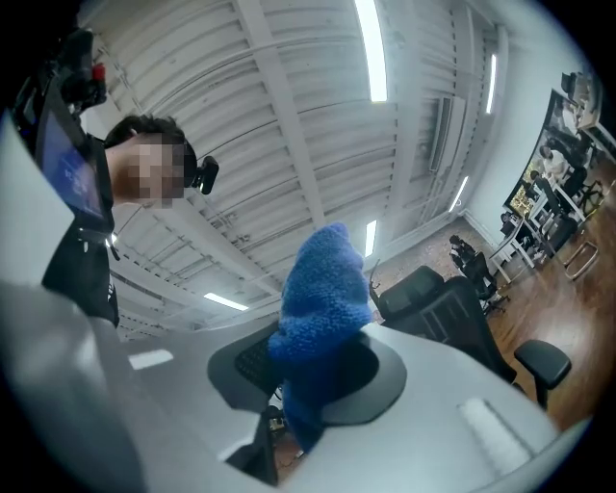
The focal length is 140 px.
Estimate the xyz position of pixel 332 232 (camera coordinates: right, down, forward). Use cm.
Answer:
(1.5, -0.8, 9.4)

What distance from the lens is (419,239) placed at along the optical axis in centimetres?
348.9

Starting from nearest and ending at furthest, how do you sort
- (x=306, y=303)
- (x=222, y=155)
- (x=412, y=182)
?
(x=306, y=303)
(x=222, y=155)
(x=412, y=182)

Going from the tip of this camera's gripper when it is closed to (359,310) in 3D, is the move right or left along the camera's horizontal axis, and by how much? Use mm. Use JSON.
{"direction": "right", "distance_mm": 34}

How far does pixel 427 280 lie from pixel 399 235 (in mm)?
3537

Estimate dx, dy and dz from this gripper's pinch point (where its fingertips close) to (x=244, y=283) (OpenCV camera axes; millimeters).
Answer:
(-1534, 877, 3123)

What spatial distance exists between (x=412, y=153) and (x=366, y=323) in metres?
2.619

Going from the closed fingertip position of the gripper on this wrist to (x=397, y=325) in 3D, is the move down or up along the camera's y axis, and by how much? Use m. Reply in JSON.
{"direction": "down", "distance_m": 0.360}

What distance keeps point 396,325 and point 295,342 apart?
2.626 ft

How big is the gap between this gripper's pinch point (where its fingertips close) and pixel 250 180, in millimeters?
1895

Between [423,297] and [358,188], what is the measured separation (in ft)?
6.844

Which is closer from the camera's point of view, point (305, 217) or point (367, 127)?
point (367, 127)

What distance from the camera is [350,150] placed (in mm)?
1732

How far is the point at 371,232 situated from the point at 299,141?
5.729ft

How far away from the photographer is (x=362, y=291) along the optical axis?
0.264ft

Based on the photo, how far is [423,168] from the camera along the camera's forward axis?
222.0 cm

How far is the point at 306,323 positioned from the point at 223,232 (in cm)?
240.1

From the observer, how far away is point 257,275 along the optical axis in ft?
9.292

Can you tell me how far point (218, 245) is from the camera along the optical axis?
1922 millimetres

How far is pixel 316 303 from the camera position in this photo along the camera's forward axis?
0.075 metres

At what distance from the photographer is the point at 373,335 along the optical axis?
0.211 feet

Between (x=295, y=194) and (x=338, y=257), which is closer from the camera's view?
(x=338, y=257)

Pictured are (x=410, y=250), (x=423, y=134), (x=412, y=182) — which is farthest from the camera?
(x=410, y=250)

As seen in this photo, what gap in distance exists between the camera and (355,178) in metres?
2.105

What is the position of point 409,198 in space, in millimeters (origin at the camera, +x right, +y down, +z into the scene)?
(2188, -1002, 2757)

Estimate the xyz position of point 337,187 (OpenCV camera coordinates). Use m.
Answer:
(0.424, -0.881, 2.135)

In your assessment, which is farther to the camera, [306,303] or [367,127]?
[367,127]
